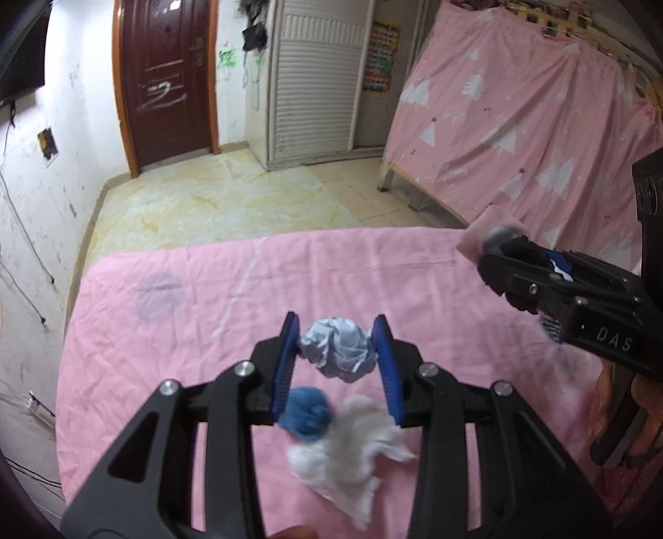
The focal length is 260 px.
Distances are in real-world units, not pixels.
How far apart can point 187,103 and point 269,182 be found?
3.683 ft

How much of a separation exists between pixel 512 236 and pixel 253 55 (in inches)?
81.13

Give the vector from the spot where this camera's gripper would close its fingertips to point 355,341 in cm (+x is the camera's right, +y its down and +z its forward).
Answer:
(0.9, -0.1, -2.6)

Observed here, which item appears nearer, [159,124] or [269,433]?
[269,433]

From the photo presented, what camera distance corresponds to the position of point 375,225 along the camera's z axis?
5.138 ft

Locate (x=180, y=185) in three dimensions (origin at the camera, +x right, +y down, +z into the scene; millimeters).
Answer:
(-1202, -594, 1652)

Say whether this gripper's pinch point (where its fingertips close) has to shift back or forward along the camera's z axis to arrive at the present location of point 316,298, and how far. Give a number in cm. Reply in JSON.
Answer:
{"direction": "forward", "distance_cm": 7.9}

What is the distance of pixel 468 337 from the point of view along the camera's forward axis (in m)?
0.20

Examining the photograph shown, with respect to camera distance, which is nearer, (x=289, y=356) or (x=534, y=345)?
(x=289, y=356)

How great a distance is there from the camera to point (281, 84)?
4.666 feet

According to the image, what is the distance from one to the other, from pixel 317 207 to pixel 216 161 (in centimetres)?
113.0

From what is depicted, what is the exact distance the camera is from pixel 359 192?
1807 mm

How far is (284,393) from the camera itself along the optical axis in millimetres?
80

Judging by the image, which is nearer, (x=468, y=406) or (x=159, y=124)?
(x=468, y=406)

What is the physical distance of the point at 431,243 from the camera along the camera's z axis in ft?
0.89

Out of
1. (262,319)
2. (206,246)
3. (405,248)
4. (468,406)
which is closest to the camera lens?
(468,406)

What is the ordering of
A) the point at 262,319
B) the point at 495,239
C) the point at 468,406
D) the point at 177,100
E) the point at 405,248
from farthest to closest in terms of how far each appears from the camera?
the point at 177,100 → the point at 405,248 → the point at 262,319 → the point at 495,239 → the point at 468,406

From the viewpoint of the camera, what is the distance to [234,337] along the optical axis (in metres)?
0.17

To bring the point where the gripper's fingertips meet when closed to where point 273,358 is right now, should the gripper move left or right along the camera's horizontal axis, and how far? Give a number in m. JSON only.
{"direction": "left", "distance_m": 0.022}

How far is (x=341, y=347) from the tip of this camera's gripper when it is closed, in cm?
2.8

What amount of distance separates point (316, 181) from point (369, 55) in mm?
1175

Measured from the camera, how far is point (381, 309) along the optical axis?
0.687 feet

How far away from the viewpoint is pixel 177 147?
6.011 ft

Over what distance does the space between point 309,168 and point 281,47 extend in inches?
40.24

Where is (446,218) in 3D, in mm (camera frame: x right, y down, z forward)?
(774, -306, 1642)

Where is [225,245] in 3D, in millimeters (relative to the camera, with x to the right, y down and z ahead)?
(-109, -16, 236)

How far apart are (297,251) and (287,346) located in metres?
0.15
